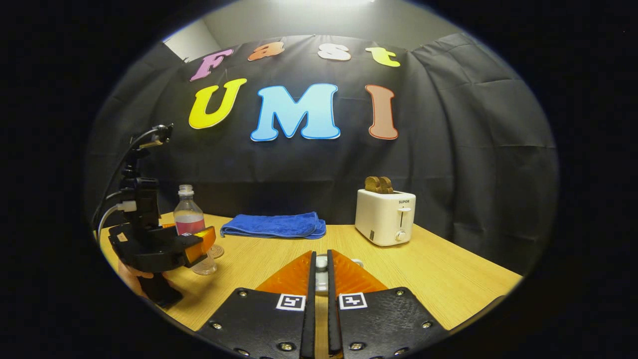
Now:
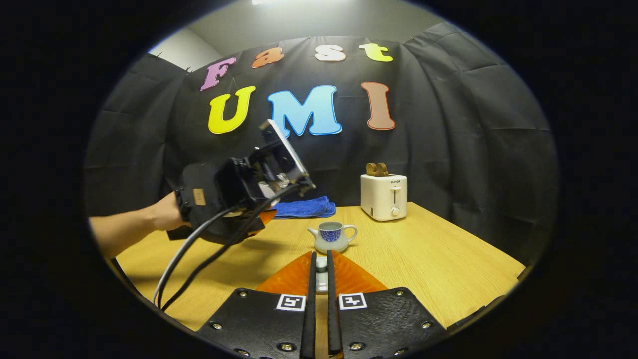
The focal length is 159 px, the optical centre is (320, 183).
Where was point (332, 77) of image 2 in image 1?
[334, 76]
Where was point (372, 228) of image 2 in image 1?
[372, 254]
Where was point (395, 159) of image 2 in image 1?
[395, 173]
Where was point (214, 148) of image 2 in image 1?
[190, 144]
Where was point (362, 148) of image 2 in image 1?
[360, 159]
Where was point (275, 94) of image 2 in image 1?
[267, 89]
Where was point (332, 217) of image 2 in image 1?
[322, 238]
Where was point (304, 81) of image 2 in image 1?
[302, 78]
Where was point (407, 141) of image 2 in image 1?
[410, 154]
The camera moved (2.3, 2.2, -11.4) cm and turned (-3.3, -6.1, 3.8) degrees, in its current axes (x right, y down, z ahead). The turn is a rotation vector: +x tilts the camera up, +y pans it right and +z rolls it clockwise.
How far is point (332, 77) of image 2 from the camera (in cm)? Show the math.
Match in image 1: (334, 76)
Lens distortion: too large to triangulate
Depth by eye ≈ 66.3 cm
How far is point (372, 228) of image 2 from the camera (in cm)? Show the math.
Match in image 1: (372, 254)
Lens distortion: too large to triangulate
Depth by eye ≈ 46.0 cm
